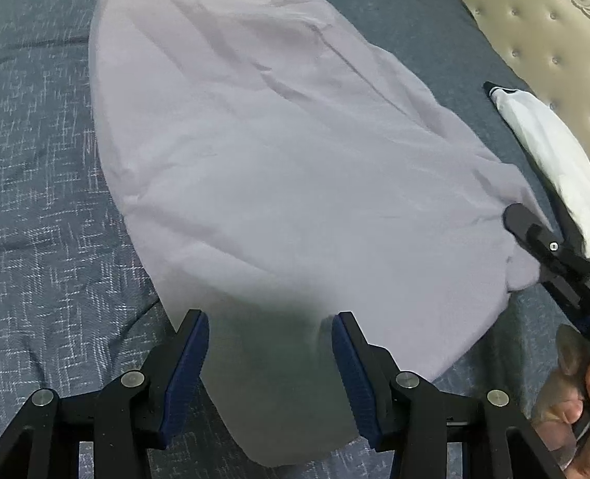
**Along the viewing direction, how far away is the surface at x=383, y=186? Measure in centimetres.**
Depth: 17.3 cm.

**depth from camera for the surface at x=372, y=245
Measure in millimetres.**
It's about 160 mm away.

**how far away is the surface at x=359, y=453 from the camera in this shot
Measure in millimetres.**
Close to 200 mm.

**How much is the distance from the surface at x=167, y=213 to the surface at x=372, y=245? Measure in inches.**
Looks like 4.0 in.

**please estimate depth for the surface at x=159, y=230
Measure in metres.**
Approximately 0.138 m.

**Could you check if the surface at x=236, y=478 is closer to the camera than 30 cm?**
Yep.

